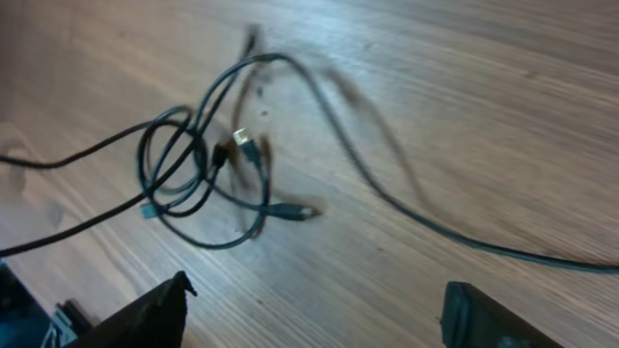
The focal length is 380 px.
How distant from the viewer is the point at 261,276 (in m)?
0.39

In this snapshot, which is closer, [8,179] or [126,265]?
[126,265]

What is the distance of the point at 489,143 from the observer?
0.27m

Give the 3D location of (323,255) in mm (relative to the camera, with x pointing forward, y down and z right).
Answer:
(346, 74, 14)

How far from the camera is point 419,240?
0.30 meters

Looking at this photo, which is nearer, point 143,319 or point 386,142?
point 143,319

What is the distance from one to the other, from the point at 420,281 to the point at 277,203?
0.488 ft

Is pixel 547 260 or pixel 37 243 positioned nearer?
pixel 547 260

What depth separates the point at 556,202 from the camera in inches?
9.89

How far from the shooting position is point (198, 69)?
1.361 ft

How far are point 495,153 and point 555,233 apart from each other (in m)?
0.07

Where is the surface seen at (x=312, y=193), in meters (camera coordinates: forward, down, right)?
(0.349, 0.017, 0.003)

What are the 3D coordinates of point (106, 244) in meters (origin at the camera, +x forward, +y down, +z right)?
(0.520, 0.095, -0.276)

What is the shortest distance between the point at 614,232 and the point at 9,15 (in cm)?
86.2

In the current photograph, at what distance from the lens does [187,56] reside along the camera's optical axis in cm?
42.3

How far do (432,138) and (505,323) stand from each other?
9.29 inches

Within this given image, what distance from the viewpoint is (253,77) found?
1.239ft

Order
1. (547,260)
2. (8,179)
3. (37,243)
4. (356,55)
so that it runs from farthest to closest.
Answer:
(8,179)
(37,243)
(356,55)
(547,260)

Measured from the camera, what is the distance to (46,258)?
604mm

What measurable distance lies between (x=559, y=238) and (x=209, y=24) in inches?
14.93

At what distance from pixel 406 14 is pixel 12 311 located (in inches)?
92.50

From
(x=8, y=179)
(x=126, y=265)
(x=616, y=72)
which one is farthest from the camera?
(x=8, y=179)

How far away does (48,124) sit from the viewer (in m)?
0.58
